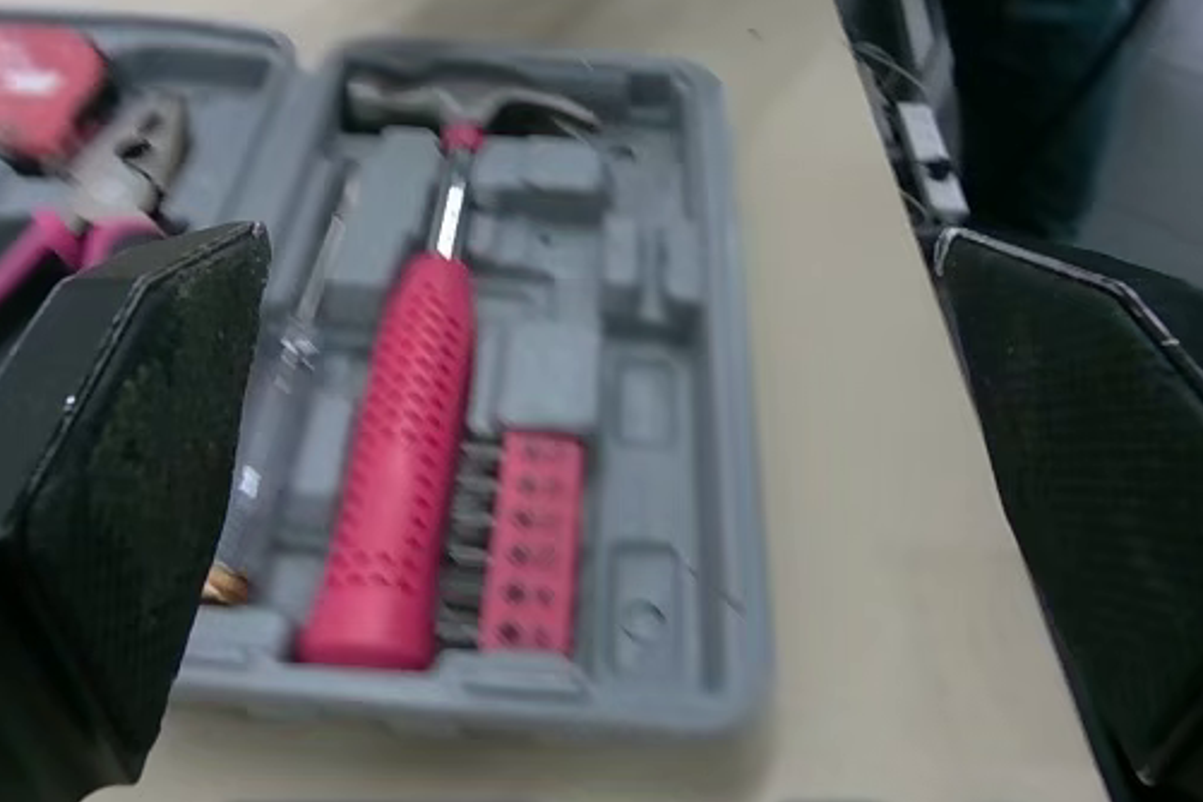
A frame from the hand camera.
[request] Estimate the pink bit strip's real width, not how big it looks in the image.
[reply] Just about 1.7 cm.
